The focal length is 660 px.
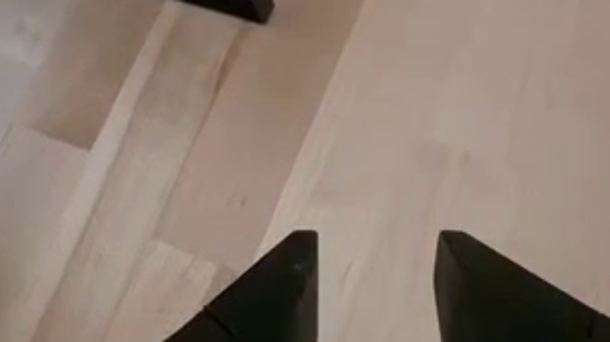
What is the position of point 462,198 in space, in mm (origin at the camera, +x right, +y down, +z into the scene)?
(64, 11, 268)

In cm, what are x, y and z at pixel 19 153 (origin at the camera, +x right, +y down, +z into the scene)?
(-13.5, -0.8, 31.4)

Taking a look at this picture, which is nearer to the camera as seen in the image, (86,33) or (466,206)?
(466,206)

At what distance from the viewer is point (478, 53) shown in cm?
28.7

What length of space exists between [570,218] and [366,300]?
0.086 metres

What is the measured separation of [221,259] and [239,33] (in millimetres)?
108

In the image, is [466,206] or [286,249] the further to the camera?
[466,206]

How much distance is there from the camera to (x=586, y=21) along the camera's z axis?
28.2cm

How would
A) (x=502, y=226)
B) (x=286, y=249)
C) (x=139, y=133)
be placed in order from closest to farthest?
1. (x=286, y=249)
2. (x=502, y=226)
3. (x=139, y=133)

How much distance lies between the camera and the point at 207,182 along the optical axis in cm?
29.1

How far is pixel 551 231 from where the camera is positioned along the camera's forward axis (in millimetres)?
258

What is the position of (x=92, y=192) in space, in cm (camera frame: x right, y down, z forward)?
(-9.6, 1.0, 30.0)

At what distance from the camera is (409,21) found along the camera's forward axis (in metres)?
0.298

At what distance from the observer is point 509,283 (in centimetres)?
8.3

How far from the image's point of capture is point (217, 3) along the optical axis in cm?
31.9

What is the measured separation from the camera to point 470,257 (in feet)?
0.305

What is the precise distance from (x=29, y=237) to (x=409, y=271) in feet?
0.557

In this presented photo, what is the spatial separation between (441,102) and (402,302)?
0.087 meters

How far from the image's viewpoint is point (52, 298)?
0.945ft

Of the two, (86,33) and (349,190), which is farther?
(86,33)

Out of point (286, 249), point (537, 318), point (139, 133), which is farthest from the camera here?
point (139, 133)

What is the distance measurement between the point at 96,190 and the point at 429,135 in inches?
5.91

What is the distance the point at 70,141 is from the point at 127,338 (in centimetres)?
9.8
